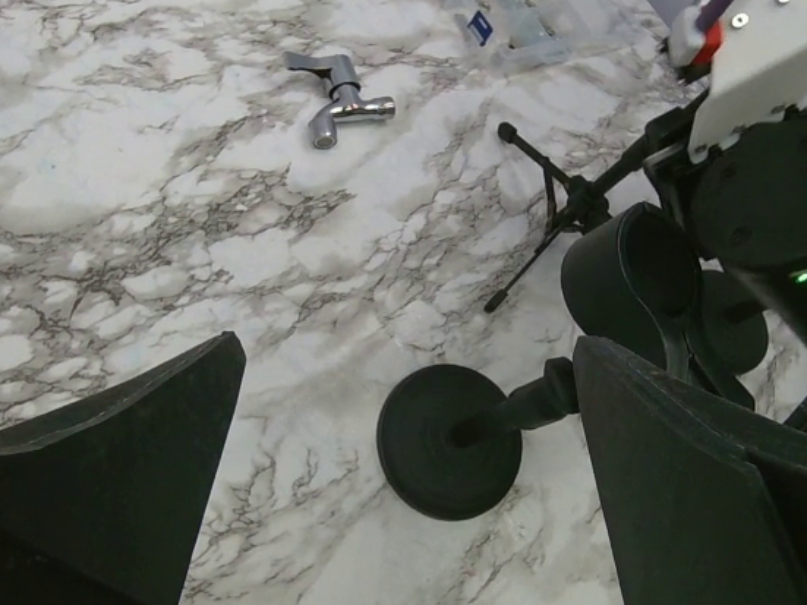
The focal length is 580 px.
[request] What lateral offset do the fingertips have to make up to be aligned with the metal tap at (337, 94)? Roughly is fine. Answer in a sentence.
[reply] The TCP must translate sideways to align with the metal tap at (337, 94), by 8 cm left.
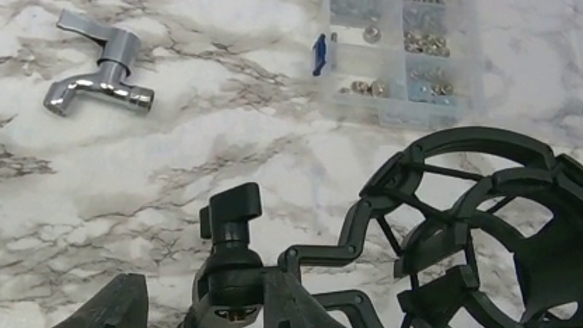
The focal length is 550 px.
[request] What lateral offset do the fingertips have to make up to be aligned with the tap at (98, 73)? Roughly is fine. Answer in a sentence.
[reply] The TCP must translate sideways to align with the tap at (98, 73), by 9 cm left.
